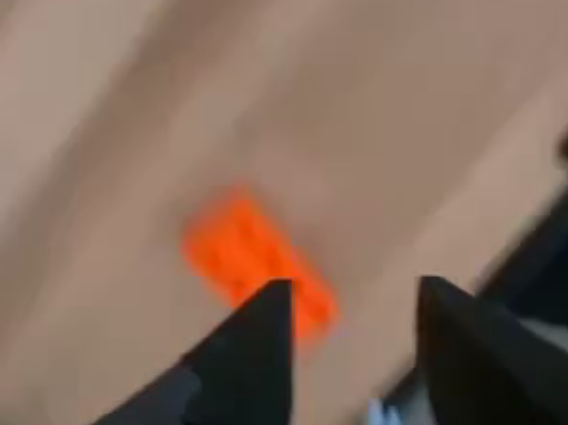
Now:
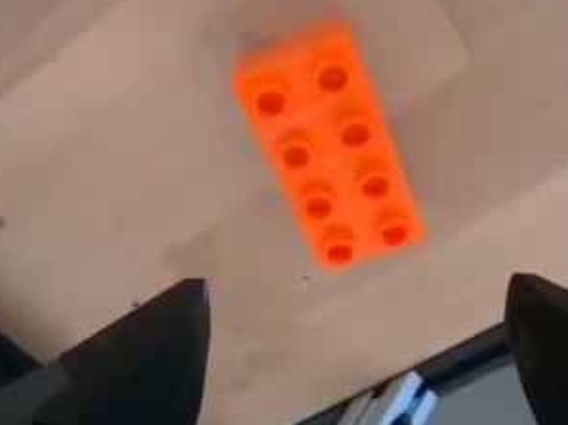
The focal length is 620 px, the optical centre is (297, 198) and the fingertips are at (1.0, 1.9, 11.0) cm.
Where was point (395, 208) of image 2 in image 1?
[314, 300]
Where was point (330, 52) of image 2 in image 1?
[243, 213]
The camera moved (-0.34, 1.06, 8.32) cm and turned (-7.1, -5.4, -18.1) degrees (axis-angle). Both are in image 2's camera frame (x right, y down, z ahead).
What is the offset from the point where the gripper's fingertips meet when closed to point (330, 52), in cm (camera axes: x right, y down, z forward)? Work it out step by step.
Match in image 1: (243, 213)
Lens distortion: small
With the camera's turn undone = (243, 213) rotated by (7.1, 5.4, 18.1) degrees = (311, 129)
Disparity in y = 129 - 52 = 77 px
Pixels from centre = 129 - 198 = -69 px
Depth = (focal length × move down - pixels from centre × move ahead) / disparity = (620 × 1.06 - (-69) × 8.32) / 77 = (657.2 - (-574.08)) / 77 = 1231.28 / 77 = 16.0 cm
Right of the camera = (x - centre x) × depth / focal length = (330 - 297) × 16.0 / 620 = 0.9 cm
Down from the camera = (y - centre y) × depth / focal length = (52 - 198) × 16.0 / 620 = -3.8 cm
From the fingertips = (right, down, depth) - fingertips = (0.9, -3.8, 16.0) - (1.0, 1.9, 11.0) = (-0.1, -5.7, 5.0) cm
Between the fingers? no
